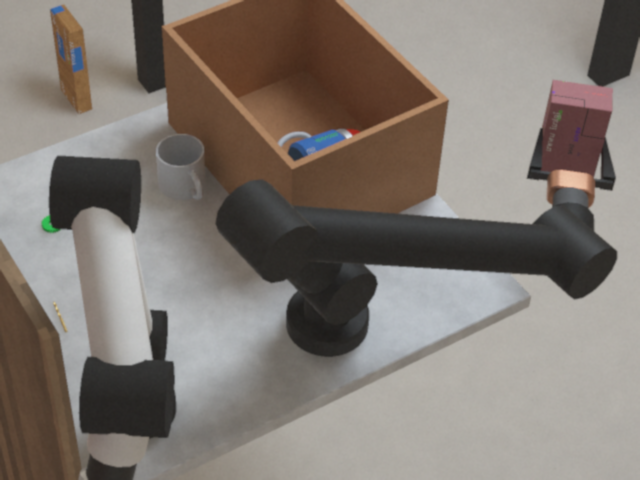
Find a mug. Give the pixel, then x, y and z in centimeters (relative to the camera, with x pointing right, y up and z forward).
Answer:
(181, 167), at (-23.0, 12.0, 231.2)

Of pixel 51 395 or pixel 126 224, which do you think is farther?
pixel 51 395

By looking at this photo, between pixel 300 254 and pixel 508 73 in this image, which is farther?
pixel 508 73

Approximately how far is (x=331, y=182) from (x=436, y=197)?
26.9 cm

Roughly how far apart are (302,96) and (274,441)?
2.779 ft

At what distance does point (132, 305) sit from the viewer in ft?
4.98

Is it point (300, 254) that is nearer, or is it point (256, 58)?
point (300, 254)

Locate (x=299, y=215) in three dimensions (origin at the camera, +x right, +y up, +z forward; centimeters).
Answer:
(-2.8, 3.3, 190.1)

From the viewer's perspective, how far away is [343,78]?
2.49 metres

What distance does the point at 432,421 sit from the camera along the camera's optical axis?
307.4 cm

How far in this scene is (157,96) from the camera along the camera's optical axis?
3.76 meters

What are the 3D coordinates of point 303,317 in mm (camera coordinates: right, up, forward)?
(-26, -120, 2160)

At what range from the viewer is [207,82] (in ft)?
7.43

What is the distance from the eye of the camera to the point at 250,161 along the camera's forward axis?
7.360ft

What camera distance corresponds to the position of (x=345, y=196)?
224.4 centimetres

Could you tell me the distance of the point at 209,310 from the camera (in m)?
2.21

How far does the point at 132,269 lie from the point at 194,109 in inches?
33.87

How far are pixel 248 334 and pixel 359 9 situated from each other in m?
2.05
